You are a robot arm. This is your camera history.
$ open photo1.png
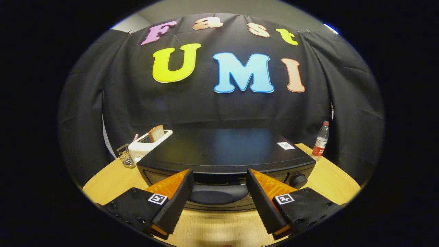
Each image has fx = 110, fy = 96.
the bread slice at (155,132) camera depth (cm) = 37.8
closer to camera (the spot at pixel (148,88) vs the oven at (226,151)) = oven at (226,151)
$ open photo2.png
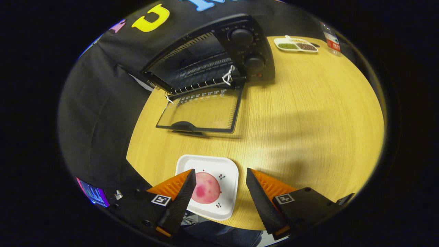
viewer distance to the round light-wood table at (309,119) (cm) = 17.3
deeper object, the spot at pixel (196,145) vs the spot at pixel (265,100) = spot at pixel (196,145)
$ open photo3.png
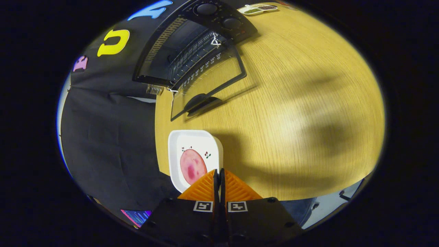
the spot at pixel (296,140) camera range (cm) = 14.3
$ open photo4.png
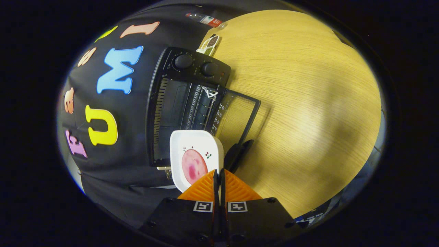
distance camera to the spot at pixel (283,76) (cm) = 16.6
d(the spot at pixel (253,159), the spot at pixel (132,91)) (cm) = 72.1
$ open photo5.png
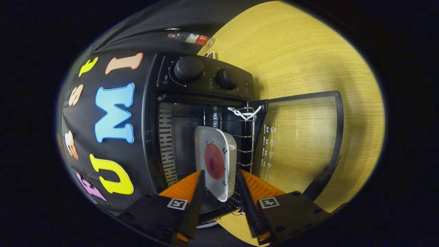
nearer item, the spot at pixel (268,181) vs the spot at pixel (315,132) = spot at pixel (315,132)
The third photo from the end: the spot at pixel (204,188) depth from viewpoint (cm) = 9.8
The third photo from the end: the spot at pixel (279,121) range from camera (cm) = 16.1
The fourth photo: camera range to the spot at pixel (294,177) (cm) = 15.3
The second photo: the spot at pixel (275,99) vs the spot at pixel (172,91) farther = spot at pixel (172,91)
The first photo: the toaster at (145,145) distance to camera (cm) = 29.1
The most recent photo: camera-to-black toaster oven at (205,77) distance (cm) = 13.0
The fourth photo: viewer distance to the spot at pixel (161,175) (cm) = 81.0
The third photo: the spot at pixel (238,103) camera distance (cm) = 20.8
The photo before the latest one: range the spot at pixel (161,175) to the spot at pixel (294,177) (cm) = 101.3
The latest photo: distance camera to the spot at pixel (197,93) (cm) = 12.8
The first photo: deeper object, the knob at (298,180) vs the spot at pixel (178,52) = spot at pixel (178,52)
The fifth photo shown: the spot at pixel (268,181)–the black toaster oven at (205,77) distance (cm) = 21.2
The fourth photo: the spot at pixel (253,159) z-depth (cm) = 21.8
